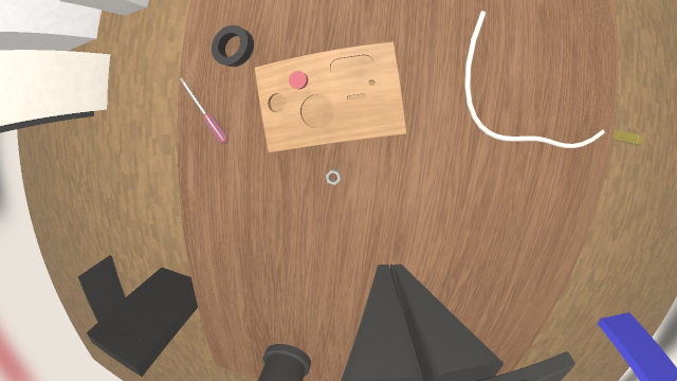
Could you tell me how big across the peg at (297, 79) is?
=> 2 centimetres
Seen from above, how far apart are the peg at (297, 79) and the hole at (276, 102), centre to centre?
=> 4 centimetres
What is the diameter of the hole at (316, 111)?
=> 4 centimetres
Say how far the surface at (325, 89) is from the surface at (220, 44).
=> 15 centimetres
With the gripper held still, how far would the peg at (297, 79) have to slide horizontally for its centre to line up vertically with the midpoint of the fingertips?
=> 14 centimetres
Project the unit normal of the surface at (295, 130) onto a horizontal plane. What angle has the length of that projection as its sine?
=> 0 degrees
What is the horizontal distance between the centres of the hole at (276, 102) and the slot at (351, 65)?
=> 9 centimetres
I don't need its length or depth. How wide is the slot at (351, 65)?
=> 2 centimetres
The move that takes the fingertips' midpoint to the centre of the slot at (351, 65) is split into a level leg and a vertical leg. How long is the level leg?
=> 12 centimetres
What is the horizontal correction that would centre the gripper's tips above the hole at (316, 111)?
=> 10 centimetres
